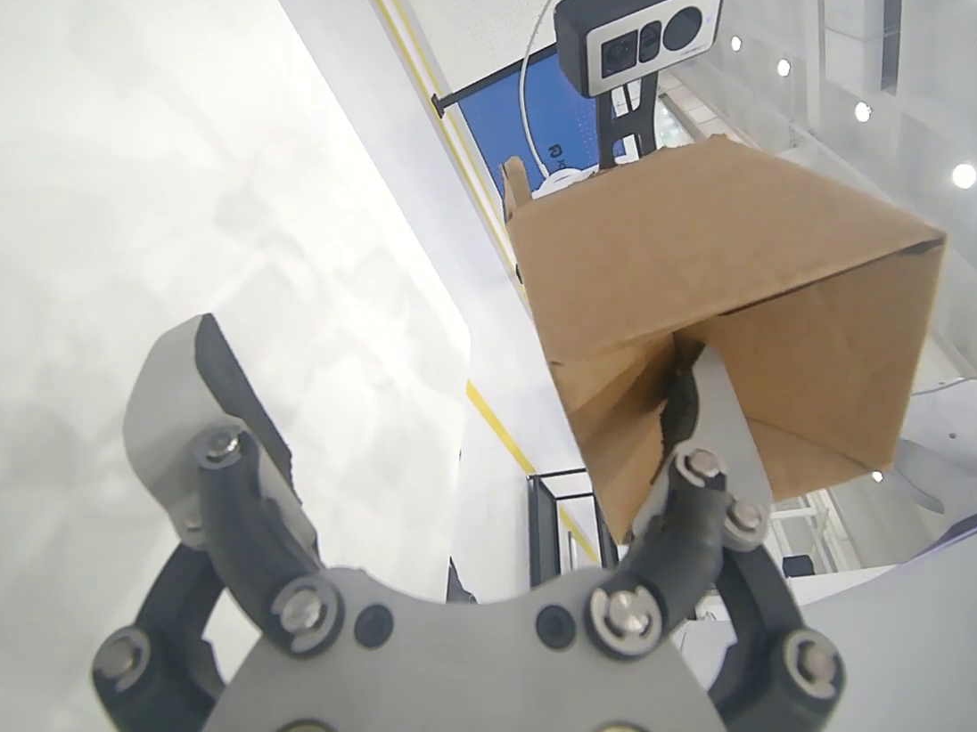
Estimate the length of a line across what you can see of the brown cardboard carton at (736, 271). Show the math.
Real size ≈ 10.9 cm
Edges: (704, 142), (791, 495)
Apparent size = sqrt((791 - 704)^2 + (495 - 142)^2) = 364 px
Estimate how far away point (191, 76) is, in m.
0.287
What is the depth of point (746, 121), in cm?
536.3
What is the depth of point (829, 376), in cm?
10.8
